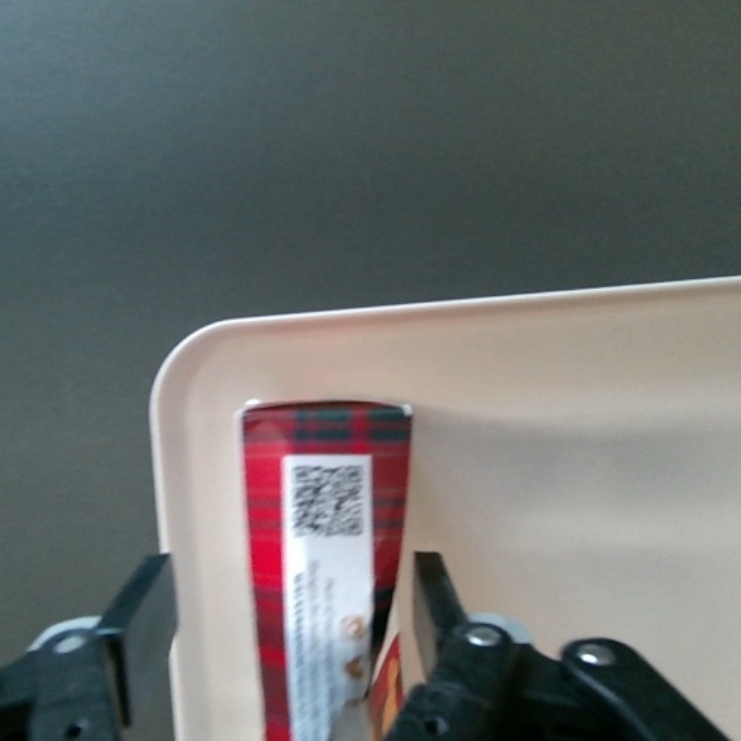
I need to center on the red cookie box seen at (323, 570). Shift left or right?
right
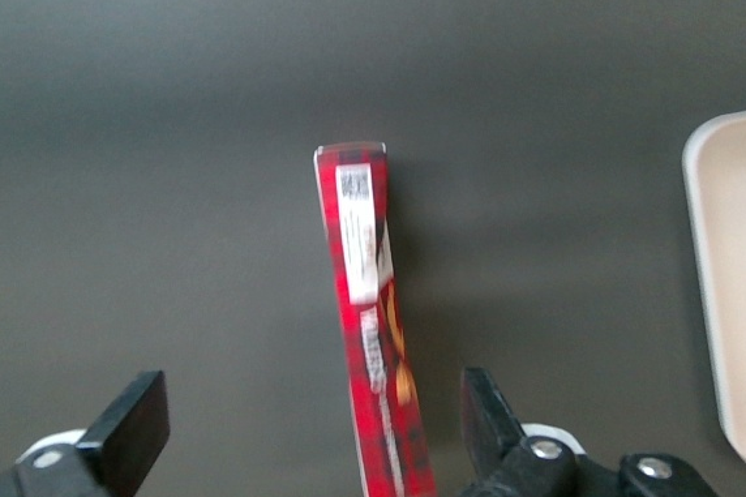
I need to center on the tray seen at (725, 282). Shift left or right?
right
